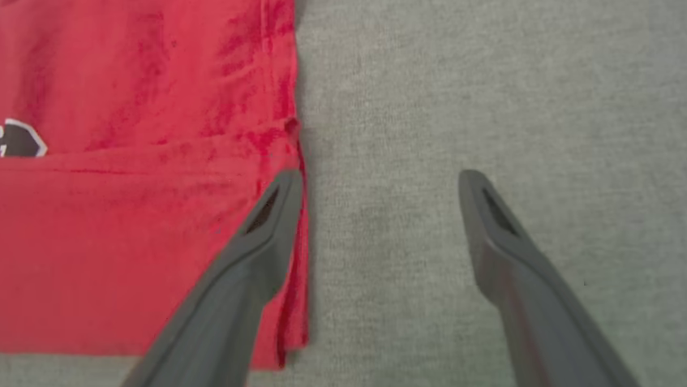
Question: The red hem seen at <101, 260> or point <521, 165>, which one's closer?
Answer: point <521, 165>

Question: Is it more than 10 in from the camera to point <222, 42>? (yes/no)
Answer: no

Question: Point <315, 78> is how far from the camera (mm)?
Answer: 179 mm

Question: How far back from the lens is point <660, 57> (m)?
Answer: 0.145 m

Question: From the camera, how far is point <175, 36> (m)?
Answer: 0.206 m

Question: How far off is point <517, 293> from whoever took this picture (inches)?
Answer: 2.8 in

